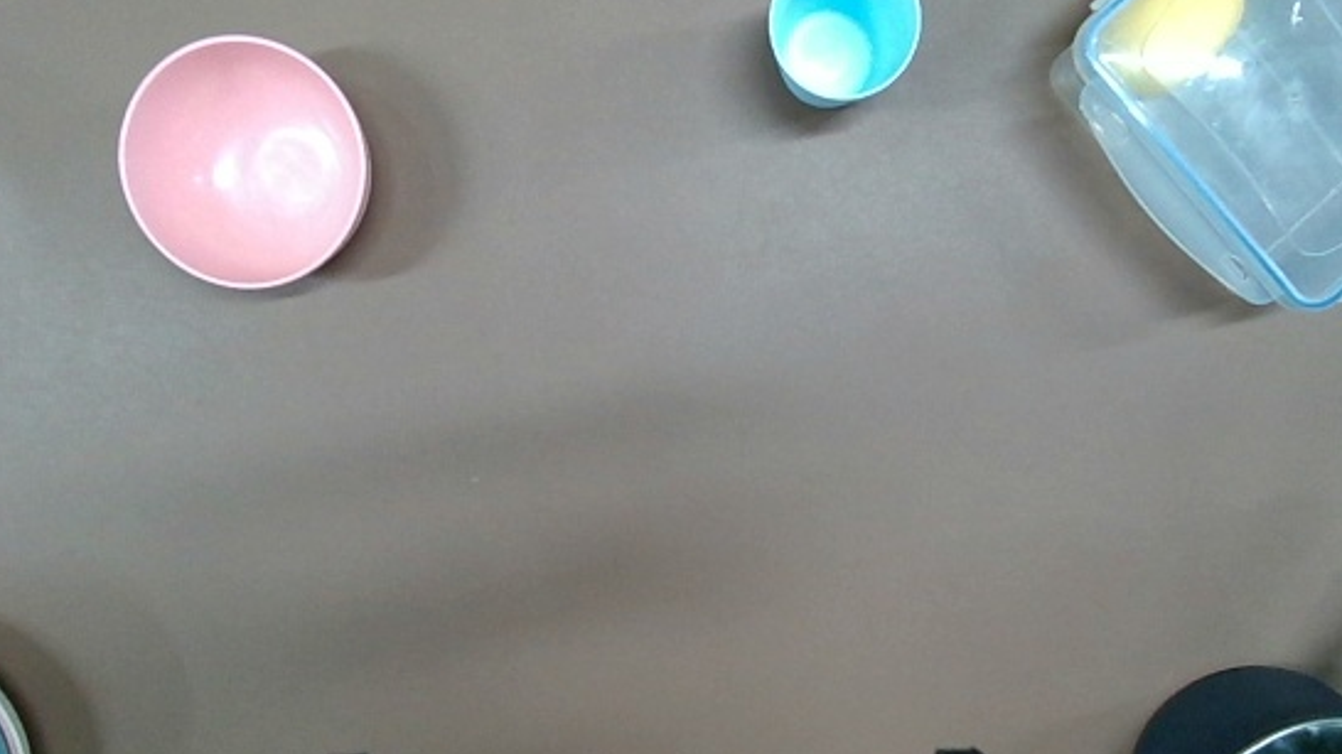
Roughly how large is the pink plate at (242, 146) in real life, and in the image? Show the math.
Physical size ~ 13.7 cm
Edge pixels: (158, 246), (328, 76)
Size in pixels = sqrt((328 - 158)**2 + (246 - 76)**2) = 240 px
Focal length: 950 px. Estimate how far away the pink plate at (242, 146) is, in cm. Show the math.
Distance = focal length * physical size / size in pixels = 950 * 13.7 / 240 = 54.2 cm
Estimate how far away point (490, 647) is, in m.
0.61
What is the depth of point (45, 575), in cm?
60.6
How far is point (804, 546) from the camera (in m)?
0.60
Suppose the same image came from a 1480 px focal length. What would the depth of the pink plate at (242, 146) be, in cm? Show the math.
Distance = focal length * physical size / size in pixels = 1480 * 13.7 / 240 = 84.5 cm
